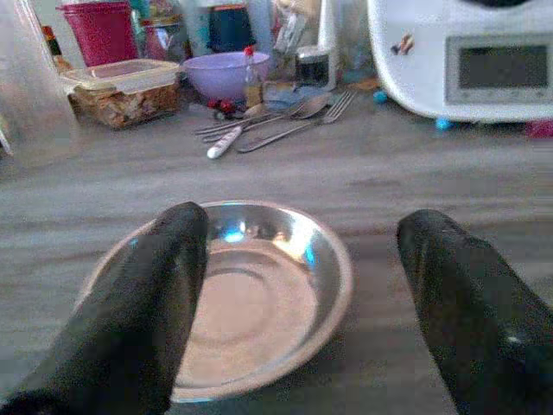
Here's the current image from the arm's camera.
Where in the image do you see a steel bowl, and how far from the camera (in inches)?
<233, 295>, 8 inches
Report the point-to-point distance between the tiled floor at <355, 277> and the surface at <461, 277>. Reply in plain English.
I can't see the tiled floor here.
